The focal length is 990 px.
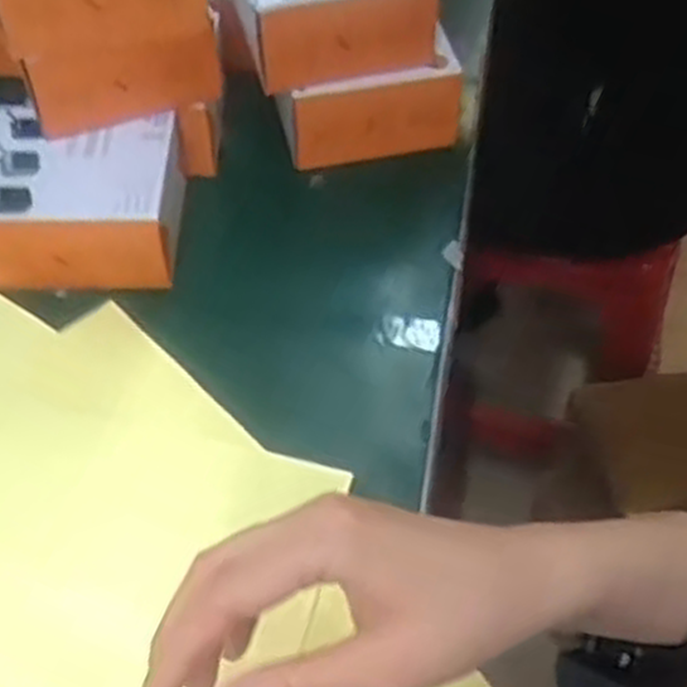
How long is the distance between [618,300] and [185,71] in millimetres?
674

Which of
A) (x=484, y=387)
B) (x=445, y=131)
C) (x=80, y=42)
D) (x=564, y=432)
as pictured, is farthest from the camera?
(x=484, y=387)

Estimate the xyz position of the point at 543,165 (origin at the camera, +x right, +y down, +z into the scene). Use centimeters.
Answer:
(22.7, -20.2, 112.4)

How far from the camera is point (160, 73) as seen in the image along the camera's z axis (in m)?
0.576

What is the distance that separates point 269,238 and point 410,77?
5.37 inches

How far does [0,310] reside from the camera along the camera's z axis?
592 millimetres

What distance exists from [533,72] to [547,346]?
1.809ft

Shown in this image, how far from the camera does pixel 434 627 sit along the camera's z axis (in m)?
0.354

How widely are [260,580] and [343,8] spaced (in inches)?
13.76

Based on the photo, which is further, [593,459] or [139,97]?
[593,459]

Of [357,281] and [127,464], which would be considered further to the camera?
[357,281]

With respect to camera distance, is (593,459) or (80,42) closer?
(80,42)

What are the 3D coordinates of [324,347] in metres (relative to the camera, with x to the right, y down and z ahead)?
(-0.011, 0.002, 0.598)

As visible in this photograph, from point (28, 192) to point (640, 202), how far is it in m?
0.806

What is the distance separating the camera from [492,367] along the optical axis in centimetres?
146.0

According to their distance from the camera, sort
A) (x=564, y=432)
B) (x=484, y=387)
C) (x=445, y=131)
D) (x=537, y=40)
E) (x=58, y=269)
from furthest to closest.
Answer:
(x=484, y=387) > (x=564, y=432) > (x=537, y=40) > (x=445, y=131) > (x=58, y=269)

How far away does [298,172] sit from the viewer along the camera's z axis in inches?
26.14

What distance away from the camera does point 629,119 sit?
1016 mm

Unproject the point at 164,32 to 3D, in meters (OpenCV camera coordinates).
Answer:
(-0.100, -0.174, 0.546)

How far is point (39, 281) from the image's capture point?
1.968 ft

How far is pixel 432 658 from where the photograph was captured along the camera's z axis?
1.166 feet

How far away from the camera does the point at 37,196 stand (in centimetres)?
56.1

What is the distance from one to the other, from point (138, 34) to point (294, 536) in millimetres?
314
